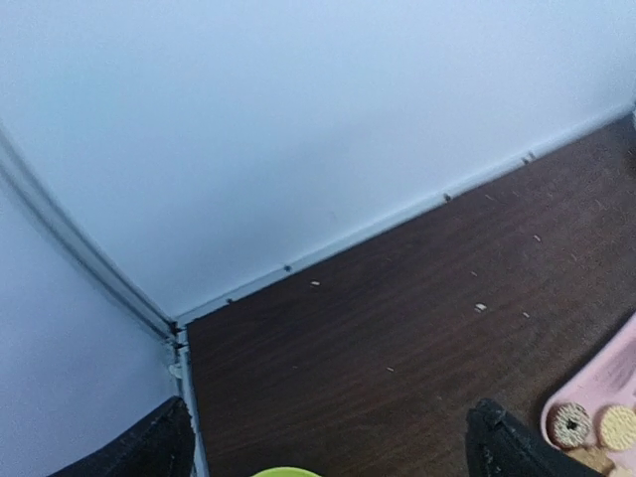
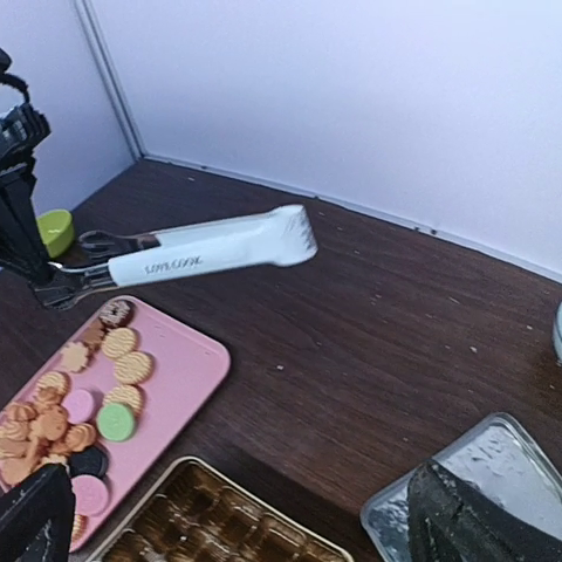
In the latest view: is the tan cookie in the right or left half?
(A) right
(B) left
B
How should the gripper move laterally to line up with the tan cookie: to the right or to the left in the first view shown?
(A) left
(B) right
B
